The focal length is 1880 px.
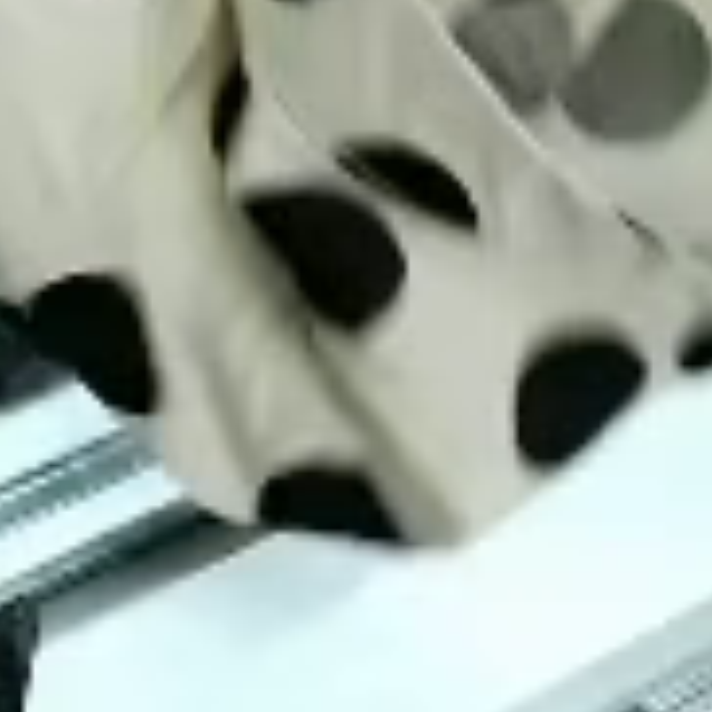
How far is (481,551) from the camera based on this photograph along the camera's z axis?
1.206ft

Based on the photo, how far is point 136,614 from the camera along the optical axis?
0.349 m

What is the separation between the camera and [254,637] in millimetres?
356

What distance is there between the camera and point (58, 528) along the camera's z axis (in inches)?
13.70

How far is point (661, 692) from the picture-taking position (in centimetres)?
37.5

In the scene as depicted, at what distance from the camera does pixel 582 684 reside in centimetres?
37.7

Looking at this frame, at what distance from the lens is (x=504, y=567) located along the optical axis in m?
0.370

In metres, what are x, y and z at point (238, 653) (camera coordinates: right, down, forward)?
(-0.022, 0.056, 0.355)

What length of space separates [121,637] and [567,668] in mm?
91

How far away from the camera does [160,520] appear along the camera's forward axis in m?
0.352

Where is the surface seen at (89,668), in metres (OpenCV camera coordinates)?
(-0.049, 0.058, 0.347)

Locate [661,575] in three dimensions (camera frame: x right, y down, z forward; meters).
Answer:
(0.062, 0.045, 0.381)

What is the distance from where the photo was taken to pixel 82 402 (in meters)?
0.351
